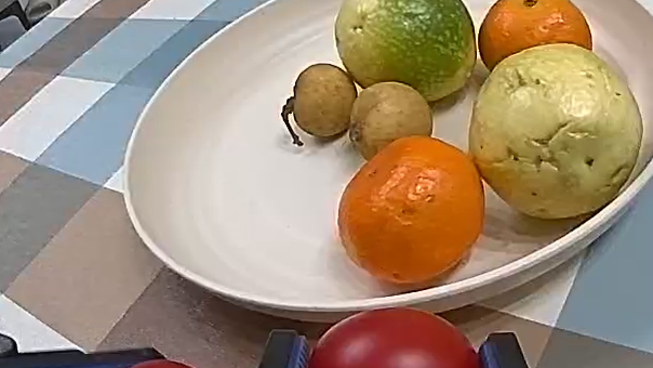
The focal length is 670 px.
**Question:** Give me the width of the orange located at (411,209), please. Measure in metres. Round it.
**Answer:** It's about 0.04 m across.

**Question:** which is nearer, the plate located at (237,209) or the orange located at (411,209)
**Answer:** The orange is closer to the camera.

